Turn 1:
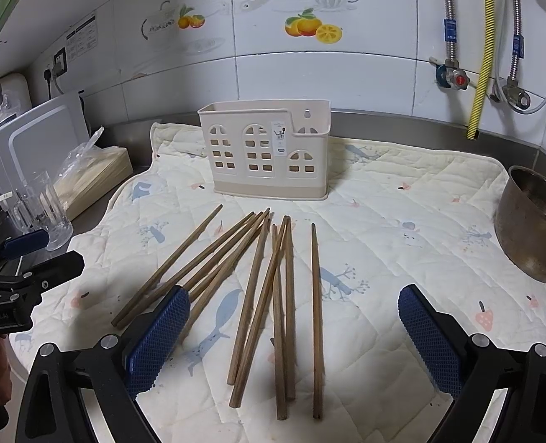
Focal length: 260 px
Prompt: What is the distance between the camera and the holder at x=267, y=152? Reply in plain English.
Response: Relative to the camera, the holder at x=267, y=152 sits at a depth of 359 millimeters.

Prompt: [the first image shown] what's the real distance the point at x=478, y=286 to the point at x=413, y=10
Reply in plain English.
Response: In the real scene, the point at x=478, y=286 and the point at x=413, y=10 are separated by 432 millimeters, point to point.

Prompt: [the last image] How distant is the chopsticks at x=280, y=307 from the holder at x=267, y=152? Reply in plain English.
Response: The estimated distance from the chopsticks at x=280, y=307 to the holder at x=267, y=152 is 217 millimeters.

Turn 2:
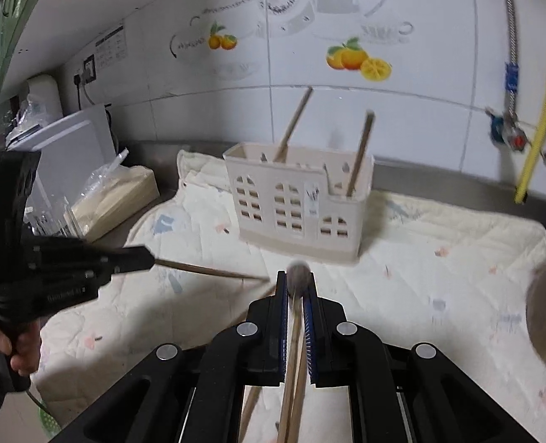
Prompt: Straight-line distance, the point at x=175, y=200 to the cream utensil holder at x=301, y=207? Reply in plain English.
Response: The distance of the point at x=175, y=200 from the cream utensil holder at x=301, y=207 is about 313 millimeters.

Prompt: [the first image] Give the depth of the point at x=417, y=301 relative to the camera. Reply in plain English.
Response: From the lens, the point at x=417, y=301 is about 88 millimeters away.

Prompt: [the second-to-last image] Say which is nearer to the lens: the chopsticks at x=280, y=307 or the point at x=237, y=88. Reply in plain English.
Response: When the chopsticks at x=280, y=307 and the point at x=237, y=88 are compared by distance to the camera, the closer is the chopsticks at x=280, y=307.

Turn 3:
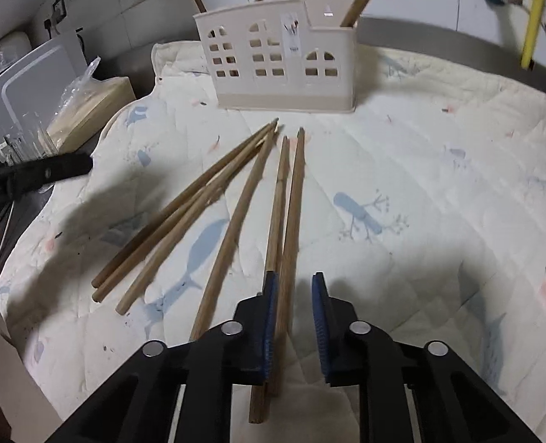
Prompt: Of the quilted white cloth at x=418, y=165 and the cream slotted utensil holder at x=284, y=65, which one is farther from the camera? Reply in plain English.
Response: In this photo, of the cream slotted utensil holder at x=284, y=65 and the quilted white cloth at x=418, y=165, the more distant one is the cream slotted utensil holder.

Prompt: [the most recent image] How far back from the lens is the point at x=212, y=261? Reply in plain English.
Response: The point at x=212, y=261 lies at roughly 173 millimeters from the camera.

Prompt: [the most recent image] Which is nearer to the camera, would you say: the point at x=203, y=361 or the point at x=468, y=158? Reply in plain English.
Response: Between the point at x=203, y=361 and the point at x=468, y=158, the one that comes first in depth is the point at x=203, y=361.

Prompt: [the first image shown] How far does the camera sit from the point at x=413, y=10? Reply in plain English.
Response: The point at x=413, y=10 lies at roughly 270 millimeters from the camera.

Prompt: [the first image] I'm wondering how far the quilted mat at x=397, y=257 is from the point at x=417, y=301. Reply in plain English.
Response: The distance of the point at x=417, y=301 from the quilted mat at x=397, y=257 is about 210 millimeters.

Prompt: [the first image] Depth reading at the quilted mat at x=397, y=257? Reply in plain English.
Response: Relative to the camera, the quilted mat at x=397, y=257 sits at a depth of 278 millimeters.

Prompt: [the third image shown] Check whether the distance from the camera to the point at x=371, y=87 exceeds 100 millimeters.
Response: yes

